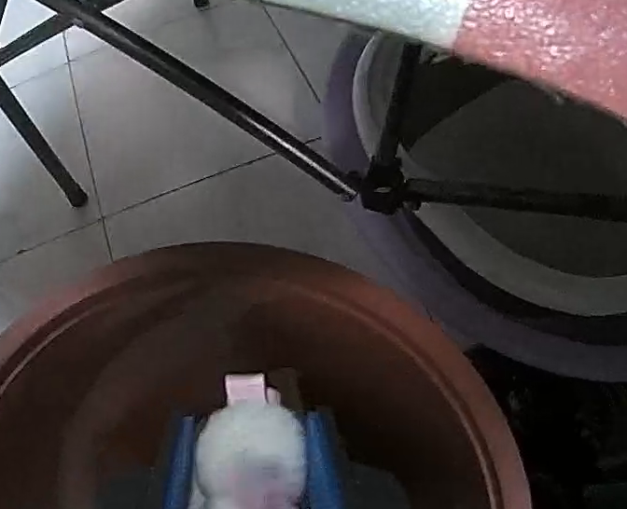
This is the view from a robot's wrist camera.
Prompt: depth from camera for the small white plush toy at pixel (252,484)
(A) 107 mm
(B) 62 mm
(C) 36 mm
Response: A

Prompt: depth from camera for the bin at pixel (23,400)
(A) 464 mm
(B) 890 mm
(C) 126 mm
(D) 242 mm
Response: D

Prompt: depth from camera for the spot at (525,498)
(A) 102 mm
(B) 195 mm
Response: B

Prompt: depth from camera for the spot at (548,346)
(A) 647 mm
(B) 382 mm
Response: B

